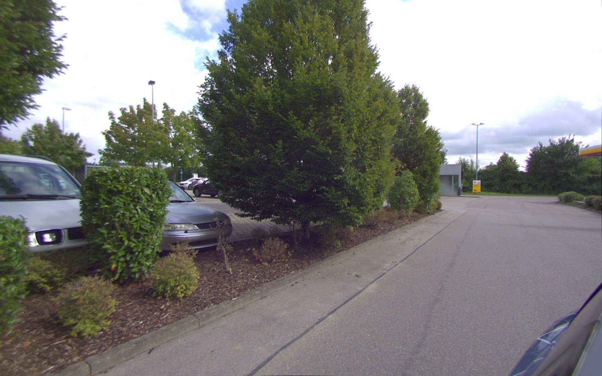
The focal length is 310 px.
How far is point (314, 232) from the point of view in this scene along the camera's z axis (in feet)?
25.7

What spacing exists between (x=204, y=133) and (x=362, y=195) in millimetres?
3364

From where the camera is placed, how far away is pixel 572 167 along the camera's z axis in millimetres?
51204

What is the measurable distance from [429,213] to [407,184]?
126 inches

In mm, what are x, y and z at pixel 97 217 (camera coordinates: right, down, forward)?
(-2319, 371, 3610)

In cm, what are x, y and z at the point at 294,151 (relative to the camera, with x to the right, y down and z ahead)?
(-4, -53, 523)

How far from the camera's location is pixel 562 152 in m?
52.5

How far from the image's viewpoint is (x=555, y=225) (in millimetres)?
12095

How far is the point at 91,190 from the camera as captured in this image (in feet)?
12.1

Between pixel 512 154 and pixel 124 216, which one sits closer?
pixel 124 216

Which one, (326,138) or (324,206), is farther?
(324,206)

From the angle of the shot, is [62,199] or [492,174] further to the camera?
[492,174]

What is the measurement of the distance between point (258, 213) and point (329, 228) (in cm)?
199

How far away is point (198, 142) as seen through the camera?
6.49 m

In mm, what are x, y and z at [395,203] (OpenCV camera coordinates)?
(3835, 727, 12161)

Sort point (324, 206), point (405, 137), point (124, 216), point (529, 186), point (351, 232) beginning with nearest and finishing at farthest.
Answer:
point (124, 216)
point (324, 206)
point (351, 232)
point (405, 137)
point (529, 186)

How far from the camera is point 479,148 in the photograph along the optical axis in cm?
5526

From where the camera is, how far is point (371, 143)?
5.92 meters

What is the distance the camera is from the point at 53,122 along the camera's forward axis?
3316 cm

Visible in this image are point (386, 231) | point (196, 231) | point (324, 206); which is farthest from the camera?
point (386, 231)

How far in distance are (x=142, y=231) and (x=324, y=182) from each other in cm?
318

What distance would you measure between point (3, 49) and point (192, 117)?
3925mm

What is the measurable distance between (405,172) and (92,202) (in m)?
10.7
